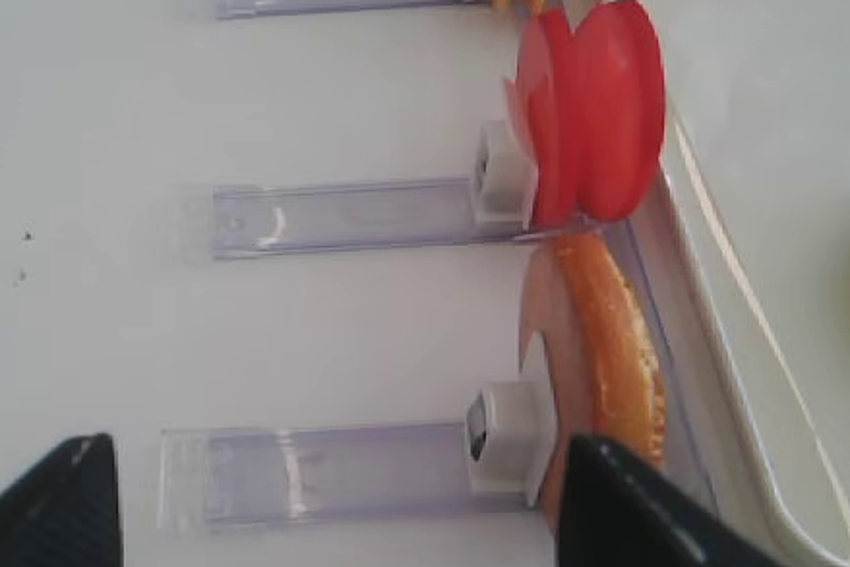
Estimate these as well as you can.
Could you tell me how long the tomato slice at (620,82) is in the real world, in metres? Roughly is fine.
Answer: 0.08 metres.
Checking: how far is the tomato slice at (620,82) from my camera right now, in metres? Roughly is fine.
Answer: 0.33 metres.
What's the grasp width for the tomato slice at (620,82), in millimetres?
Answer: 30 millimetres.
